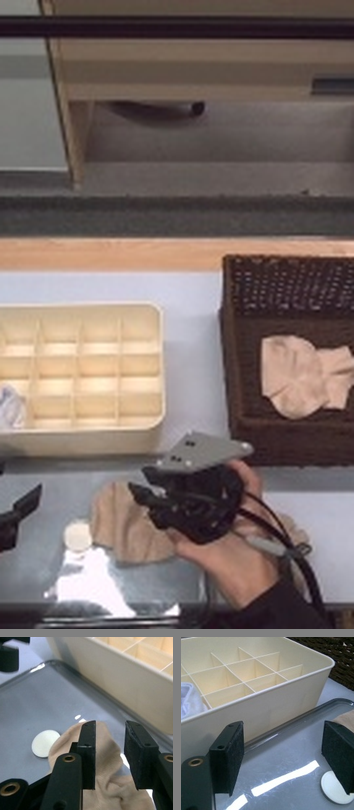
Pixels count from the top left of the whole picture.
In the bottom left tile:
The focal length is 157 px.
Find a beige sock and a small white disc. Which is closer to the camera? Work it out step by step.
Beige sock: pixel (103, 781), depth ~ 12.0 cm
Small white disc: pixel (45, 743), depth ~ 18.0 cm
Depths: 12.0 < 18.0
Answer: beige sock
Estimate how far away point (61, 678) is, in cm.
25.4
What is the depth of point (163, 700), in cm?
14.1
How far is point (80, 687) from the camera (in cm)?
23.6
